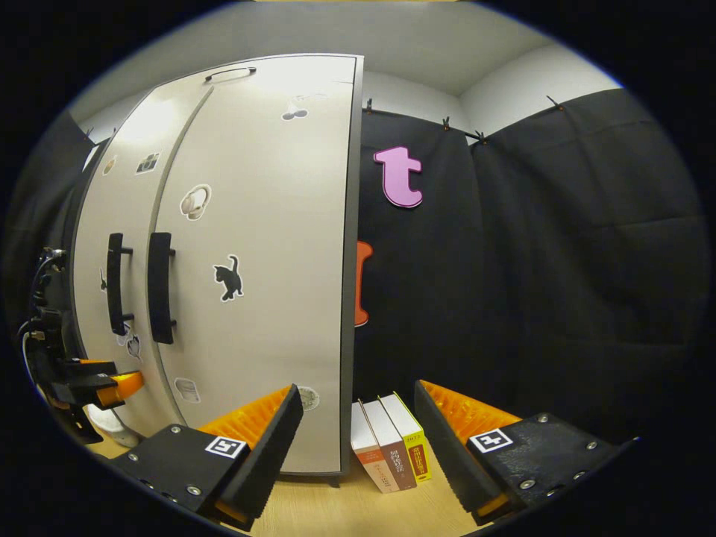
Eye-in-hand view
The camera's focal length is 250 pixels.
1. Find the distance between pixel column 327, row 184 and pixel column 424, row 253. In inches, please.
From pixel column 327, row 184 to pixel column 424, row 253 it is 27.9 inches.
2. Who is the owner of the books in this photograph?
The owner of the books cannot be determined from the photograph.
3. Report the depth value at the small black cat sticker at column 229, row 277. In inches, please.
From the viewpoint of this photo, the small black cat sticker at column 229, row 277 is 10.0 inches away.
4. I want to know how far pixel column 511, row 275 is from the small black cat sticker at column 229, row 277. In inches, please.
The straight-line distance between pixel column 511, row 275 and the small black cat sticker at column 229, row 277 is 38.0 inches.
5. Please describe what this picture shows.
A fisheye view shows an open, black and orange gripper in front of a pale cabinet decorated with stickers, with books standing beside it and colourful letters against black fabric, while another robotic gripper is visible at the left.
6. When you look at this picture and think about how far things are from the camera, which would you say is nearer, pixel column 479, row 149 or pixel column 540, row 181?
Of the two, pixel column 479, row 149 and pixel column 540, row 181, the one nearest the camera is pixel column 540, row 181.
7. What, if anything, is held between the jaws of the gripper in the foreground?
Nothing; the jaws are empty.
